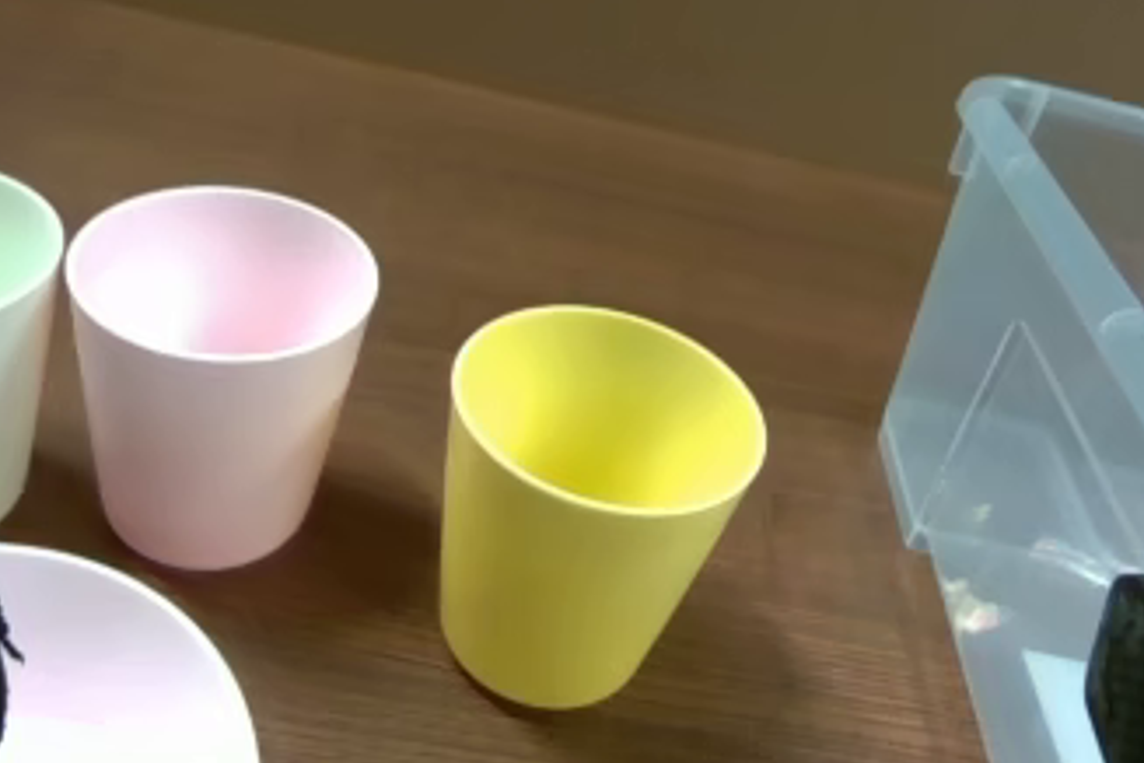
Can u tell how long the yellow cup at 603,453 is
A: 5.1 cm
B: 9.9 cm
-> B: 9.9 cm
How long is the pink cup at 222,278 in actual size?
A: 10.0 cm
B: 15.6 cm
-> A: 10.0 cm
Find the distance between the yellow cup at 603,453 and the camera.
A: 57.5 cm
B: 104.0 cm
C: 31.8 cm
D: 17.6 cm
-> C: 31.8 cm
